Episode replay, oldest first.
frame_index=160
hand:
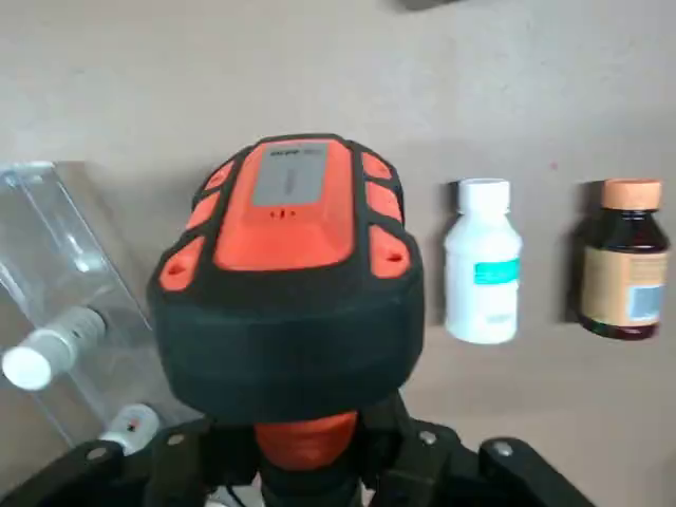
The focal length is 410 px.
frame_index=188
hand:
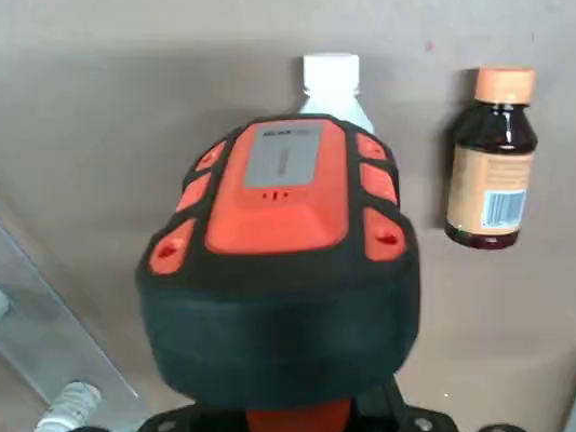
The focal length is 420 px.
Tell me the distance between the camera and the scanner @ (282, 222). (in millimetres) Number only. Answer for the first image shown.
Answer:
92
